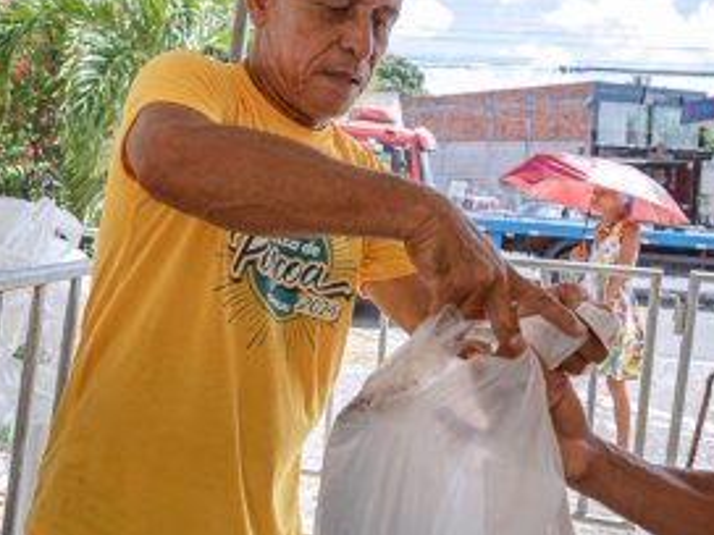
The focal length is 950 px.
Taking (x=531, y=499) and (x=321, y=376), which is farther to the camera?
(x=321, y=376)

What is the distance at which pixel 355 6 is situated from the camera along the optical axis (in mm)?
1593

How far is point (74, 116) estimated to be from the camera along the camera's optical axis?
25.2 ft

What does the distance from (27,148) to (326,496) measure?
764 centimetres

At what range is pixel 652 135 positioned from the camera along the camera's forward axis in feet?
79.8

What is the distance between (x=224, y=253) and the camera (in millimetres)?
1577

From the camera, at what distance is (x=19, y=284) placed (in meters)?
2.01

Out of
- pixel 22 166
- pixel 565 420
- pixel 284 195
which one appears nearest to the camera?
pixel 284 195

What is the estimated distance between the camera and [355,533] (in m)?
1.44

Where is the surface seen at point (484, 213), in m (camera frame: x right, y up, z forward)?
(2.41, 1.06, 18.60)

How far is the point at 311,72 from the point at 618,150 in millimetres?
23418

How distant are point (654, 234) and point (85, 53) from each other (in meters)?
14.8

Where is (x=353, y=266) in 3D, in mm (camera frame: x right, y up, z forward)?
(-12, 4, 1763)

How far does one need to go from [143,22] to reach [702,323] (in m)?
10.7

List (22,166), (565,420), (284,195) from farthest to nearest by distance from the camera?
1. (22,166)
2. (565,420)
3. (284,195)

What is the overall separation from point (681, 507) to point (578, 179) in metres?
7.18

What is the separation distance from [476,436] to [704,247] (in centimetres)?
1941

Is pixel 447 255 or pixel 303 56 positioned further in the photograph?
pixel 303 56

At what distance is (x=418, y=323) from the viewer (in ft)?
5.60

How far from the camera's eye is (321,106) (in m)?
1.67

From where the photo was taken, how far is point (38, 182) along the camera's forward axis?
8303 millimetres

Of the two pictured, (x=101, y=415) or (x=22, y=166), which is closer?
(x=101, y=415)

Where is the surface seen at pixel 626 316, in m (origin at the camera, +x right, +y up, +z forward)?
(1.68, -0.30, 6.16)
